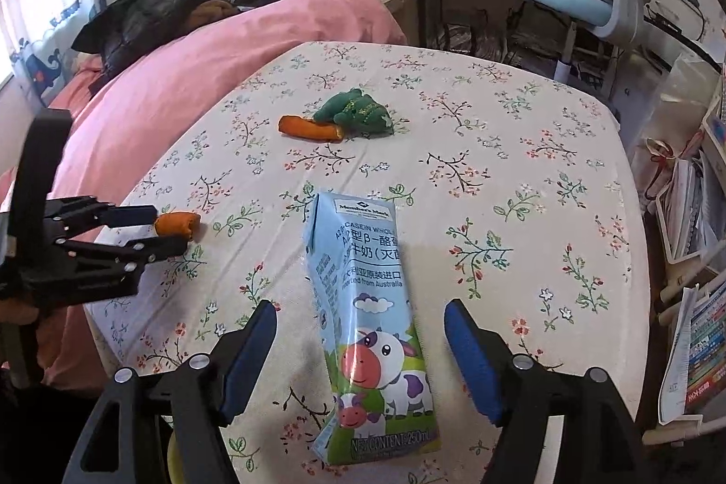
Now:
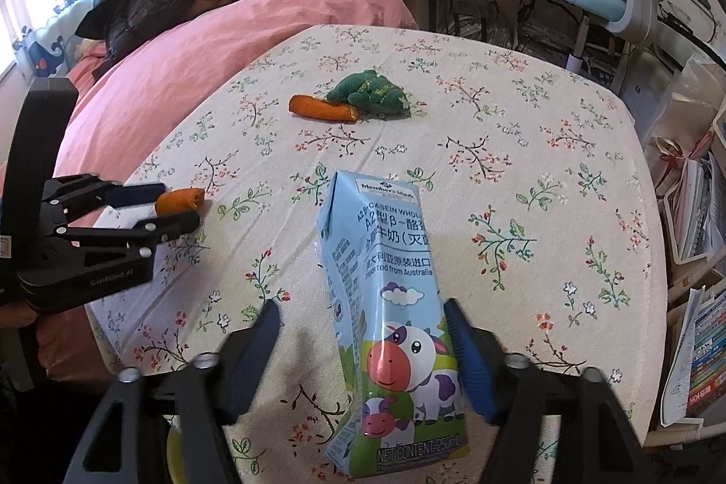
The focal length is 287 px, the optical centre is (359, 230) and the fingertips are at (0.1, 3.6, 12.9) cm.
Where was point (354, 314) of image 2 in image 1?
[335, 322]
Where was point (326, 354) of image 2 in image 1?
[313, 359]
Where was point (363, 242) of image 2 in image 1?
[341, 258]
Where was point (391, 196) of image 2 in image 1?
[367, 215]
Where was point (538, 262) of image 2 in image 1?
[514, 271]
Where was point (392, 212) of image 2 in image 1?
[367, 230]
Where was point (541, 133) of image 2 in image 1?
[521, 145]
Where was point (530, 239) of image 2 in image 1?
[506, 249]
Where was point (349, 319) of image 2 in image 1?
[332, 326]
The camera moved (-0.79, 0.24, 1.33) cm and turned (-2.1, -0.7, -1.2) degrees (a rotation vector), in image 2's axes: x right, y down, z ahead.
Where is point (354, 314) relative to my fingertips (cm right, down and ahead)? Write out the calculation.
Same point in image 1: (335, 322)
Lens distortion: small
With the camera's turn undone = (335, 322) rotated by (2.1, 0.7, 1.2) degrees = (337, 310)
Parallax in x = 337 - 354 = -17 px
Pixels from centre = 337 - 359 = -22 px
Depth = (focal length * move right - pixels from centre * move ahead) / parallax = (287 * (-0.79) - (-22) * 1.33) / (-17) = (-226.73 - (-29.26)) / (-17) = -197.47 / (-17) = 11.6 cm
Right of the camera = (x - centre x) * depth / focal length = (354 - 359) * 11.6 / 287 = -0.2 cm
Down from the camera = (y - centre y) * depth / focal length = (314 - 230) * 11.6 / 287 = 3.4 cm
From the fingertips = (right, down, depth) - fingertips = (-0.2, 3.4, 11.6) - (0.1, 3.6, 12.9) = (-0.3, -0.2, -1.3) cm
Between the fingers? yes
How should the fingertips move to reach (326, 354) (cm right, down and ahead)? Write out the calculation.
Same point in image 1: (313, 359)
Lens distortion: too large to triangulate
Depth by eye ≈ 13.3 cm
Right of the camera ≈ -1.6 cm
Down from the camera ≈ 6.2 cm
From the fingertips = (right, down, depth) - fingertips = (-1.6, 6.2, 13.3) - (0.1, 3.6, 12.9) = (-1.7, 2.6, 0.4) cm
Between the fingers? no
